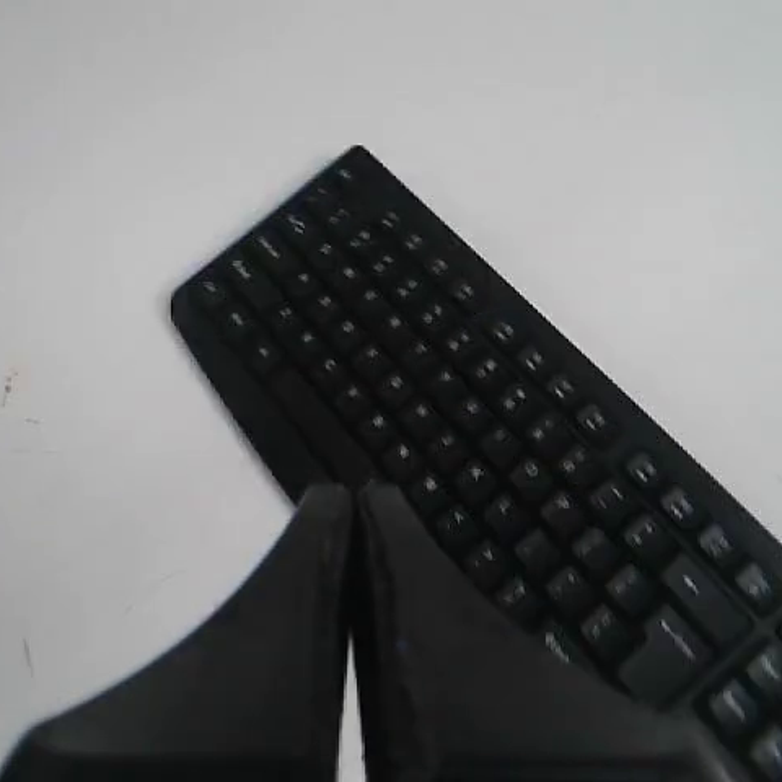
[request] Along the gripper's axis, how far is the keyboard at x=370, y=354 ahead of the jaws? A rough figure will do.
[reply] 26 centimeters
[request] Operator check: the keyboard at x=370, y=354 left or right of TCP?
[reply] Right
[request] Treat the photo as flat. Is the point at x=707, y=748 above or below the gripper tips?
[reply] Below
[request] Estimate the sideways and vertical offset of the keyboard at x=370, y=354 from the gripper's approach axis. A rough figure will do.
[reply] Right: 2 centimeters; down: 6 centimeters
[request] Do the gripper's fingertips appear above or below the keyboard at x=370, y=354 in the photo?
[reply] Below
